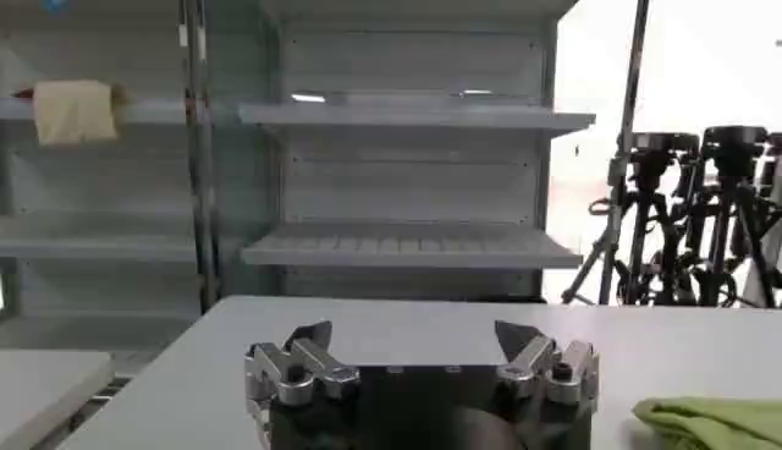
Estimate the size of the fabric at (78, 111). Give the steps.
True size ≈ 18.4 cm
Edges: (34, 114), (111, 109)
Size in the image = √((111 − 34)² + (114 − 109)²) = 77 px
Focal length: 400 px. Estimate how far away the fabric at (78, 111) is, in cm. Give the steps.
Depth = focal length × true size / size in the image = 400 × 18.4 / 77 = 95.6 cm
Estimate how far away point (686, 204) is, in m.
1.046
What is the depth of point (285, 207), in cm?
140.0
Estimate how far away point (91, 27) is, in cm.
131.4
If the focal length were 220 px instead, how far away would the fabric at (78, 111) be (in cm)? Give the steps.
Depth = focal length × true size / size in the image = 220 × 18.4 / 77 = 52.6 cm
